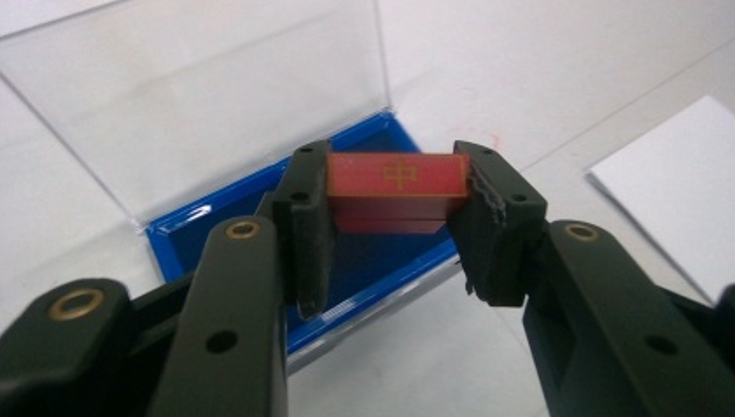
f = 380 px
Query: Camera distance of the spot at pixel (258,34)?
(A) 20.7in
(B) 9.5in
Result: (B)
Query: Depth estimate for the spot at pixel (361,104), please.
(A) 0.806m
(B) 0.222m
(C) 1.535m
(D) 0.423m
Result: (B)
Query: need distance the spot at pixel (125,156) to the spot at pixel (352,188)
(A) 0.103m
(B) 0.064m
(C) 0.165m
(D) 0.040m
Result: (C)
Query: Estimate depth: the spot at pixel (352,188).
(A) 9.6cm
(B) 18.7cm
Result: (A)
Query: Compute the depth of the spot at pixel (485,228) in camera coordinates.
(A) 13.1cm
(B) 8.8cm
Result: (B)
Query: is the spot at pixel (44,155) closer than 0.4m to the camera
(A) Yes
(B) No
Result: (A)
